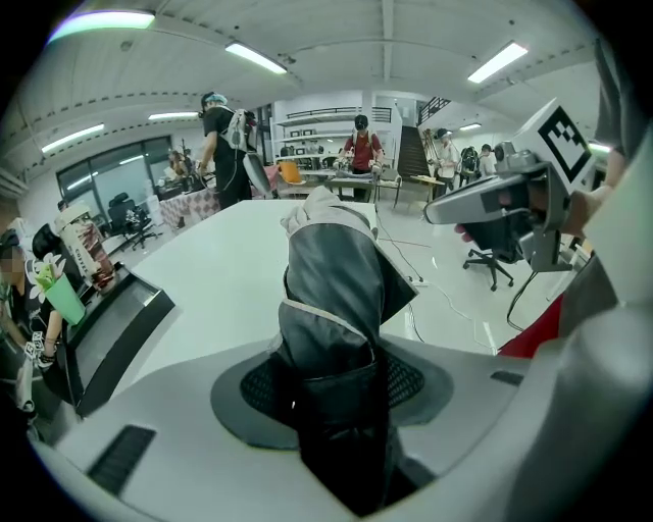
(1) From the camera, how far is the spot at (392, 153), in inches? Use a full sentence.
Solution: The estimated depth of the spot at (392, 153) from the camera is 183.3 inches.
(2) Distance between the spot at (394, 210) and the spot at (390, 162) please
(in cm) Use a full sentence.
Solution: distance from the spot at (394, 210) to the spot at (390, 162) is roughly 339.0 centimetres
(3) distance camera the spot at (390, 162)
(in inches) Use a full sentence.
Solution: Measured from the camera, the spot at (390, 162) is 192.5 inches away.
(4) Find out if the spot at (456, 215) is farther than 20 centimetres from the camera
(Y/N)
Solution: N
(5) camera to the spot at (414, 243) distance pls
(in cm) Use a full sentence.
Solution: Seen from the camera, the spot at (414, 243) lies at a depth of 188.1 centimetres.
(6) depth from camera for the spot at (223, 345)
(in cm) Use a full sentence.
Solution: Along the camera's viewing axis, the spot at (223, 345) is 13.9 centimetres out.
